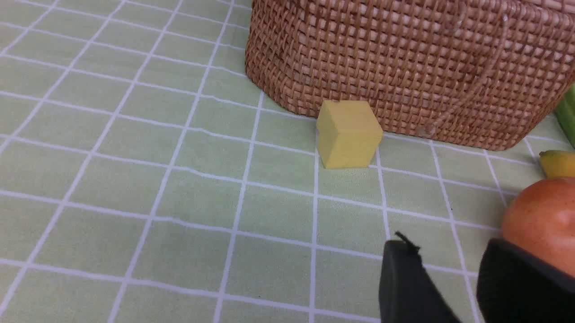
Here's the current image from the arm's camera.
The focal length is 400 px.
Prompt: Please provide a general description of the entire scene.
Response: The photo shows a pale surface marked with a grid of light lines, with a brown woven basket at the top and a yellow block in front of it. A rounded reddish object is partly visible at the right edge, near some yellow and green items. Dark gripper fingers extend into view at the lower right.

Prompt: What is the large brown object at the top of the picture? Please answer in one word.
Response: Basket

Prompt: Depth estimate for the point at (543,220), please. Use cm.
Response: 22.8

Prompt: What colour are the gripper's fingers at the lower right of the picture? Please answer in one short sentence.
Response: The gripper's fingers are black.

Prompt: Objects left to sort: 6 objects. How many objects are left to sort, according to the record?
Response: 6 objects are left.

